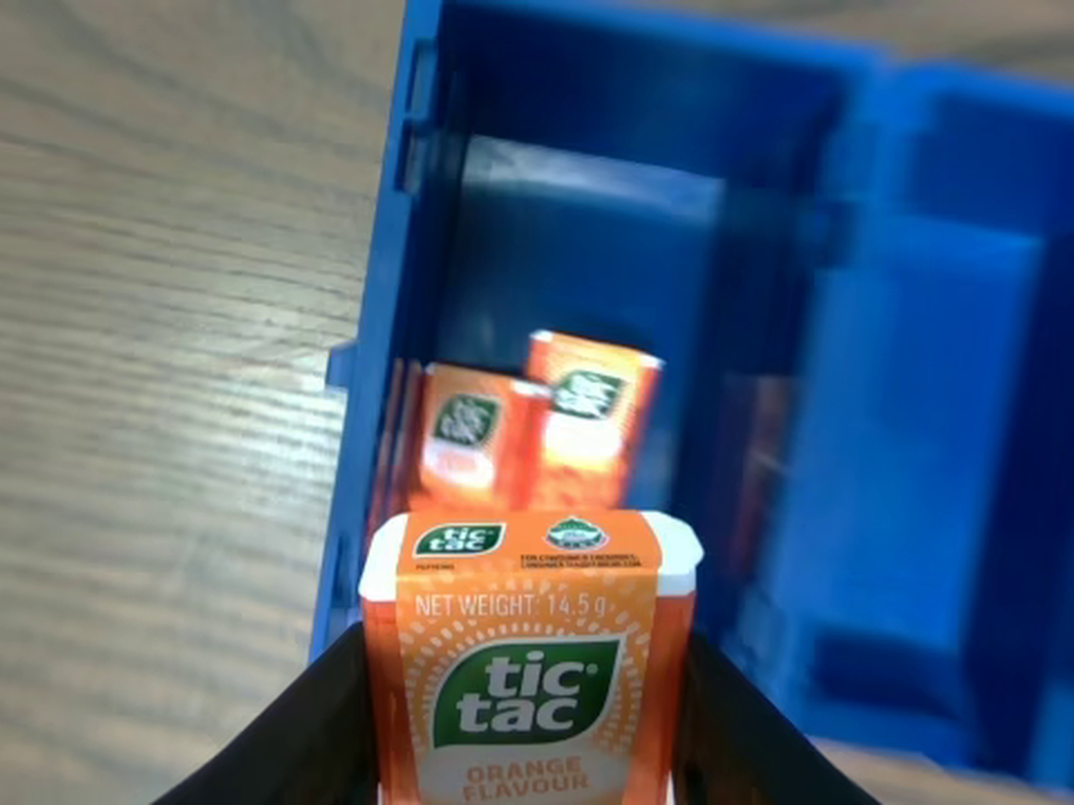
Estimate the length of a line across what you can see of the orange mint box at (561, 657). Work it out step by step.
True span ≈ 3.4 cm
Edges: (370, 657), (683, 657)
Span in the image = 683 - 370 = 313 px
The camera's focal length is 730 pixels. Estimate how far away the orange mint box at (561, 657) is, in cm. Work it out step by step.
Depth = focal length × true span / span in the image = 730 × 3.4 / 313 = 7.9 cm
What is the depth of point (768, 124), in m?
0.17
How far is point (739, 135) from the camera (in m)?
0.18
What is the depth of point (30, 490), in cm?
22.3
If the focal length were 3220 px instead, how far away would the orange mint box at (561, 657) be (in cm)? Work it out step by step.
Depth = focal length × true span / span in the image = 3220 × 3.4 / 313 = 35.0 cm
